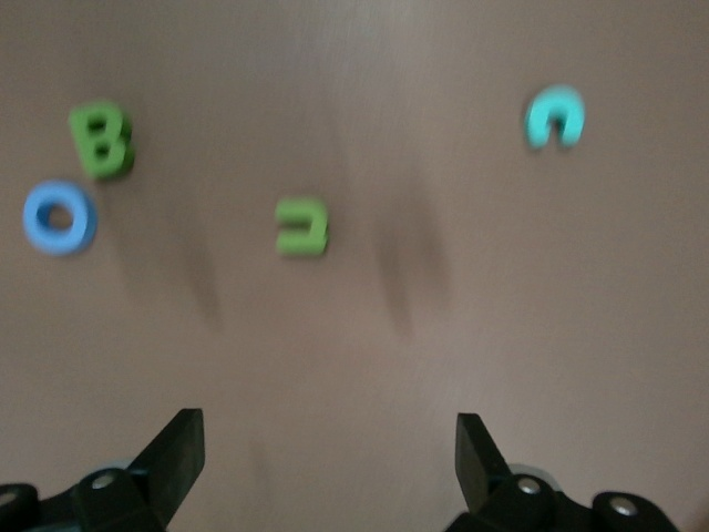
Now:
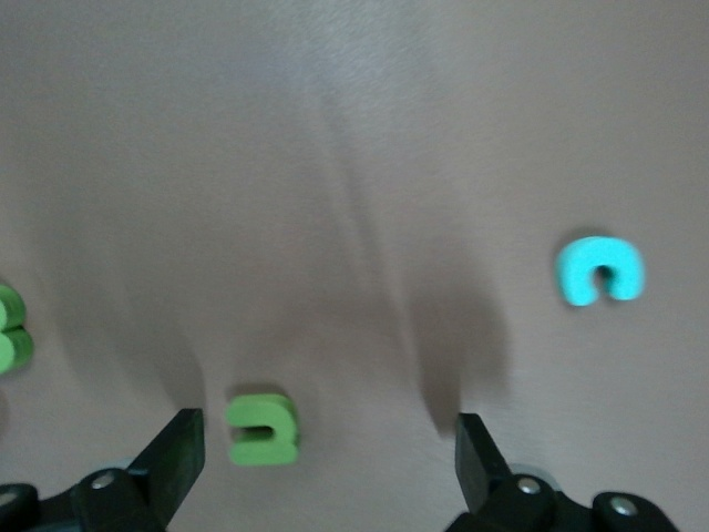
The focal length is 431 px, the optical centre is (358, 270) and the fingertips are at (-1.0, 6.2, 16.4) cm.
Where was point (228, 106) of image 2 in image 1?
out of view
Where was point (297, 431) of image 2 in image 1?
[327, 226]
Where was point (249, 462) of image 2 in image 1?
[290, 249]
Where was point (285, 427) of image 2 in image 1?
[318, 223]
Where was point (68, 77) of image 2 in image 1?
out of view
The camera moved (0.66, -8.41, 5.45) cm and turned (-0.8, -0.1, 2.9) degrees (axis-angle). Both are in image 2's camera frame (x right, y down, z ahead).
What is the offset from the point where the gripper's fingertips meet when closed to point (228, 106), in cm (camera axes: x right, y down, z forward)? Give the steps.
Match in image 1: out of view, so can't triangulate
Depth ≈ 14.6 cm
Right of the camera = (x - centre x) · depth / focal length = (228 - 358) · 14.6 / 431 = -4.4 cm
Down from the camera = (y - centre y) · depth / focal length = (106 - 270) · 14.6 / 431 = -5.6 cm
From the fingertips = (right, down, depth) - fingertips = (-4.4, -5.6, 14.6) - (-1.0, 6.2, 16.4) = (-3.4, -11.8, -1.8) cm
Between the fingers? no
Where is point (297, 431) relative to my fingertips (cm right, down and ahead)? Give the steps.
Match in image 1: (327, 226)
Lens distortion: small
Without the rotation = (327, 226) rotated by (0.8, 0.1, -2.9) degrees = (325, 222)
Shift in y = 222 - 431 = -209 px
Pixels from centre = 222 - 270 = -48 px
Depth = (focal length · move down - pixels from centre · move ahead) / shift = (431 · (-8.41) - (-48) · 5.45) / (-209) = (-3624.71 - (-261.6)) / (-209) = -3363.11 / (-209) = 16.1 cm
Right of the camera = (x - centre x) · depth / focal length = (297 - 358) · 16.1 / 431 = -2.3 cm
Down from the camera = (y - centre y) · depth / focal length = (431 - 270) · 16.1 / 431 = 6.0 cm
From the fingertips = (right, down, depth) - fingertips = (-2.3, 6.0, 16.1) - (-1.0, 6.2, 16.4) = (-1.3, -0.2, -0.3) cm
Between the fingers? yes
